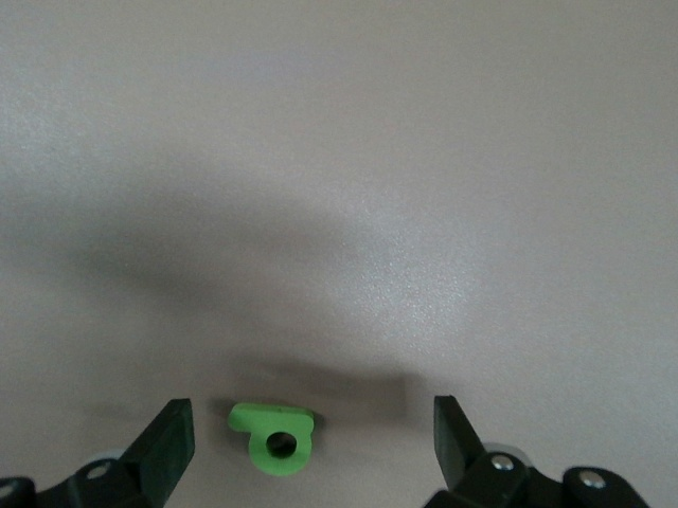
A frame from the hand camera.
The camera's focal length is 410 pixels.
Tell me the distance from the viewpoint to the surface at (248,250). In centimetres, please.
Roughly 16.1 centimetres.

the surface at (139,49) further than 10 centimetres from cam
yes

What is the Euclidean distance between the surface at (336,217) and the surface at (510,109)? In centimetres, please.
Straight line: 8.7 centimetres.

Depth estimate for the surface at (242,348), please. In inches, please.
6.3 inches from the camera.

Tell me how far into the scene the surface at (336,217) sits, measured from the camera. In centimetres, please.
I'd say 16.5 centimetres.

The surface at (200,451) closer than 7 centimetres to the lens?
no

